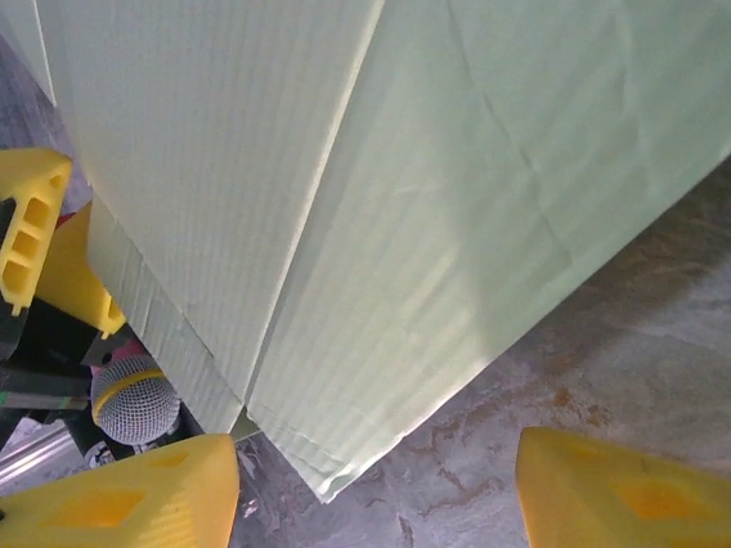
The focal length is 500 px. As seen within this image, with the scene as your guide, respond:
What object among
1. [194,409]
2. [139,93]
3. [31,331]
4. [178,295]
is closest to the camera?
[139,93]

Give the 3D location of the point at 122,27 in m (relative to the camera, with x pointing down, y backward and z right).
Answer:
(-0.060, -0.122, -0.059)

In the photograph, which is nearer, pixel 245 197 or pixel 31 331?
pixel 245 197

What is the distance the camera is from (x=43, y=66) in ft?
0.598

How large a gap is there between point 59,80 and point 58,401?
12.8cm

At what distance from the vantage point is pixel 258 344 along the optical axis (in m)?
0.134

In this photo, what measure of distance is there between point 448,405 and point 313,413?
3.5cm

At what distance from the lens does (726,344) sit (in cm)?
6.4

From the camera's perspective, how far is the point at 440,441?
126 mm

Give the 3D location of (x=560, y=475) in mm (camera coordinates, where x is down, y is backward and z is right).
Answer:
(30, -75, 29)

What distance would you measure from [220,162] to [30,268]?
0.371 feet

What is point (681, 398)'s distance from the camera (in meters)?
0.072

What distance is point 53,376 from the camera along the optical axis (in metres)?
0.200

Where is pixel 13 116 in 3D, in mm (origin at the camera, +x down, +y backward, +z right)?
(-122, -388, -273)

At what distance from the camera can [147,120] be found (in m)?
0.131

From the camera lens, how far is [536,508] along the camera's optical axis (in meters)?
0.085

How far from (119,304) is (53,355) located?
0.042 m

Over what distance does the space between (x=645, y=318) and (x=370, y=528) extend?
0.497 ft

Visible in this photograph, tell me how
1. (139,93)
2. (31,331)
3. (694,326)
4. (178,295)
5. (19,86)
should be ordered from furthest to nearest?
1. (19,86)
2. (31,331)
3. (178,295)
4. (139,93)
5. (694,326)

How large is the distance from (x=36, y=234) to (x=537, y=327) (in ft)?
0.582

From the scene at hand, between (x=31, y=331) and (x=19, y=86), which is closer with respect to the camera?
(x=31, y=331)

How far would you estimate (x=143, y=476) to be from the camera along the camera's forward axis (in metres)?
0.075

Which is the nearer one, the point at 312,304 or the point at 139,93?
the point at 312,304
